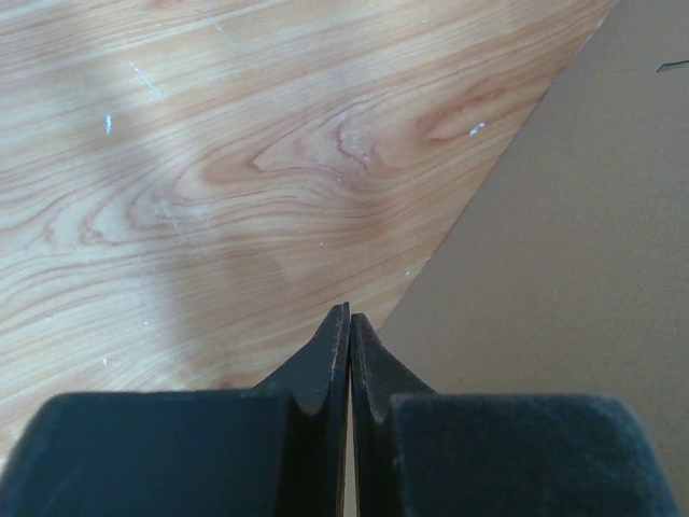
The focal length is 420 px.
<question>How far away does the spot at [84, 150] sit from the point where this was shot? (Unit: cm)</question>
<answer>About 16.5 cm from the camera.</answer>
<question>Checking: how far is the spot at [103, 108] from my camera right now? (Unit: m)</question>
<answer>Depth: 0.163 m.</answer>
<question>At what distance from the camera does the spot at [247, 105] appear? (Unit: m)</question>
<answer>It's 0.177 m away.</answer>
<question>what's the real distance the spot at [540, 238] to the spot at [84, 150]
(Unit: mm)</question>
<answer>My estimate is 183 mm.</answer>
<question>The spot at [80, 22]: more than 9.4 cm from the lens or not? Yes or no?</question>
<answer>yes</answer>
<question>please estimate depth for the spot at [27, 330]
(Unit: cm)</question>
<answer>Roughly 17.7 cm from the viewpoint.</answer>
